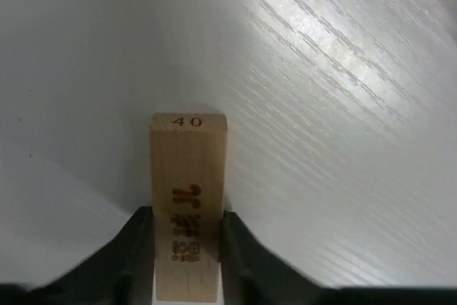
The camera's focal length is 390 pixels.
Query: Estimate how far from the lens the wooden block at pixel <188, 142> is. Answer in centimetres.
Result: 11.9 centimetres.
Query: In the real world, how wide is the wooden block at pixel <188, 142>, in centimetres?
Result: 2.4 centimetres.
